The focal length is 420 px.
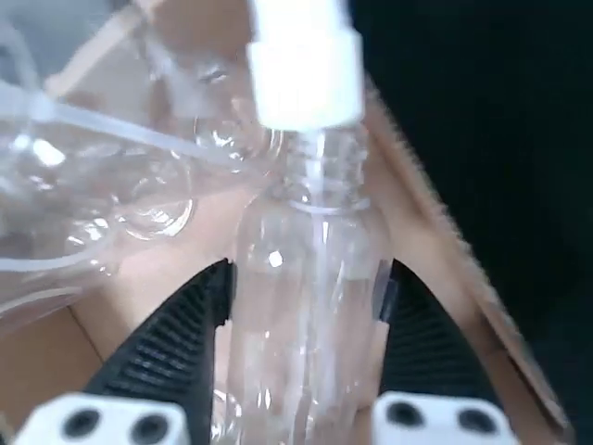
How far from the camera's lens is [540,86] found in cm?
13.5

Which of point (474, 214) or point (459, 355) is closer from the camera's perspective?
point (459, 355)

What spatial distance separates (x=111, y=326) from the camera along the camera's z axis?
0.607 feet

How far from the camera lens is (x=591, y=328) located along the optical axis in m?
0.142

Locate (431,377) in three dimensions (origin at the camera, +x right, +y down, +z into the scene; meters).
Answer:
(0.029, 0.033, 0.086)

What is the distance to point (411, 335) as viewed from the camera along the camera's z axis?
0.099m

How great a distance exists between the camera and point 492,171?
14.0 centimetres

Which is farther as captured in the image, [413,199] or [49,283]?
[49,283]

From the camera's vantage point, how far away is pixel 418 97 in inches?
5.58

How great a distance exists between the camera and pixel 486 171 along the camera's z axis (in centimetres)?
14.1

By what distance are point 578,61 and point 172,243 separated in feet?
0.507

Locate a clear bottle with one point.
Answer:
[310,231]

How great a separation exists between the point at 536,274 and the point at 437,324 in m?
0.064

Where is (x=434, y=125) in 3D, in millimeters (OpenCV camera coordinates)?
(48, -31, 142)

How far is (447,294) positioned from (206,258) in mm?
92

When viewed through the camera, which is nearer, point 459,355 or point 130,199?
point 459,355

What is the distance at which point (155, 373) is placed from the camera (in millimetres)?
89

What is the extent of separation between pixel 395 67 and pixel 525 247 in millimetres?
75
